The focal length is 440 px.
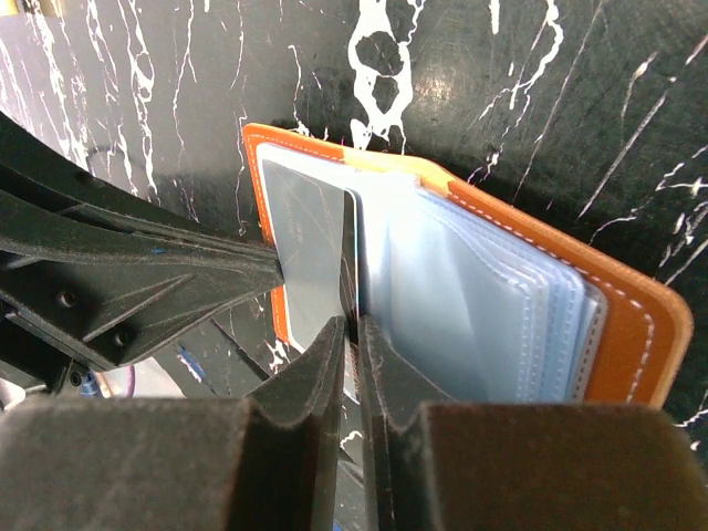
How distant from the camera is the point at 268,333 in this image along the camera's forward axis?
0.759ft

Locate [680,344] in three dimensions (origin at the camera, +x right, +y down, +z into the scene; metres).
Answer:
(0.059, 0.013, 0.077)

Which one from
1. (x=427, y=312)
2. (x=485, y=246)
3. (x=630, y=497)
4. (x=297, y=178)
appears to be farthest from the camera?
(x=297, y=178)

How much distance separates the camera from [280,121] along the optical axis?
0.162 metres

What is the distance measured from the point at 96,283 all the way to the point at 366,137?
115 millimetres

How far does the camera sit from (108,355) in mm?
175

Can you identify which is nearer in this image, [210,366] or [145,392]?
[210,366]

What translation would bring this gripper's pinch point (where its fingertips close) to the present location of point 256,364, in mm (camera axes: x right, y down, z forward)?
(-58, 37, 114)

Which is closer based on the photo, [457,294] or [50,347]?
[457,294]

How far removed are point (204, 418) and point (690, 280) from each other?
0.331ft

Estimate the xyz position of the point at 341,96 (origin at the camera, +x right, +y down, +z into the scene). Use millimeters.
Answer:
(-4, -55, 138)

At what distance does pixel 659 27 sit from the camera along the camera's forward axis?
7.9cm

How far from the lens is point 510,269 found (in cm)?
9.0

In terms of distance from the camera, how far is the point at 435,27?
108 mm

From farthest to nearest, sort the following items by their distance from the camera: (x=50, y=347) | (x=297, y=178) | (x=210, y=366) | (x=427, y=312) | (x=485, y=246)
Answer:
(x=210, y=366)
(x=50, y=347)
(x=297, y=178)
(x=427, y=312)
(x=485, y=246)

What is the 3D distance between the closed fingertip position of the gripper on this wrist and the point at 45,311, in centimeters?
10.8

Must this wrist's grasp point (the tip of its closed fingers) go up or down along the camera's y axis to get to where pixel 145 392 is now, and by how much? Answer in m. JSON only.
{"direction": "down", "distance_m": 0.121}

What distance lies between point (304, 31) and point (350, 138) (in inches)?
1.45

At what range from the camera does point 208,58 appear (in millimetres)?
179

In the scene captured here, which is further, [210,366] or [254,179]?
[210,366]

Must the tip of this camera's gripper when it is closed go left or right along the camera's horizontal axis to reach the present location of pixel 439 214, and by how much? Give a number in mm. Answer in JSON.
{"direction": "right", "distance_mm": 21}

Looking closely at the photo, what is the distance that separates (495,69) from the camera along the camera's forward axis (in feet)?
0.335

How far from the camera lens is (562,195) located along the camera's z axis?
0.335ft

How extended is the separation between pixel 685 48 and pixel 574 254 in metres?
0.042

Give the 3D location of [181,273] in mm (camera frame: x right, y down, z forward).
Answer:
(-67, 1, 169)

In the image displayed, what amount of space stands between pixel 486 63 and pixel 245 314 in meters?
0.183

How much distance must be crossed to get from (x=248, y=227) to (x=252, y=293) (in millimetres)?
38
